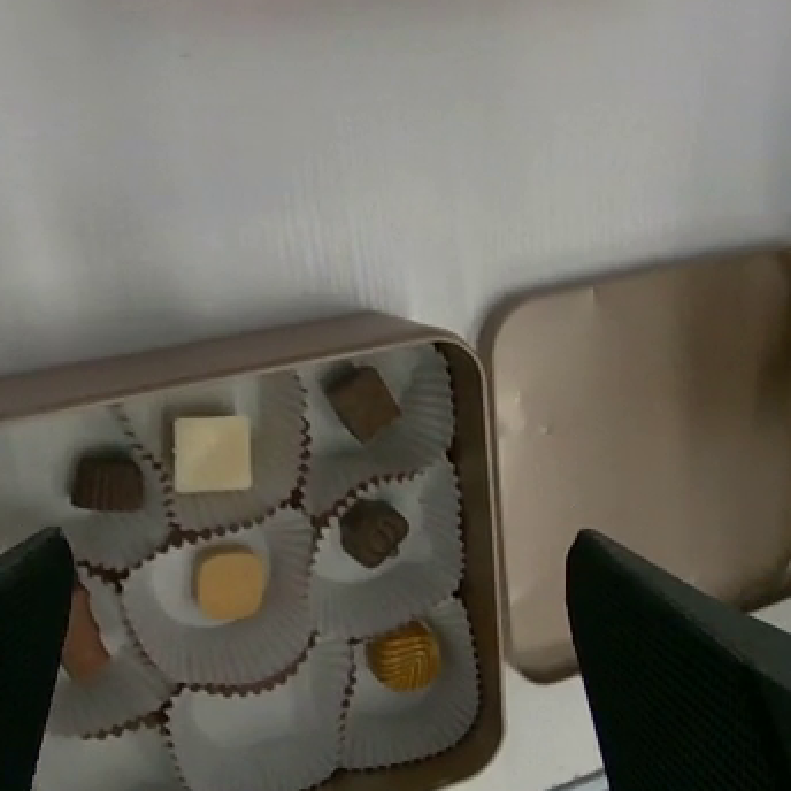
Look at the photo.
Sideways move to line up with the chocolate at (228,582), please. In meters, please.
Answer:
Probably 0.038 m to the left.
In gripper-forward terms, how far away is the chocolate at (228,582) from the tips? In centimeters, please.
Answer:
Approximately 10.0 cm.
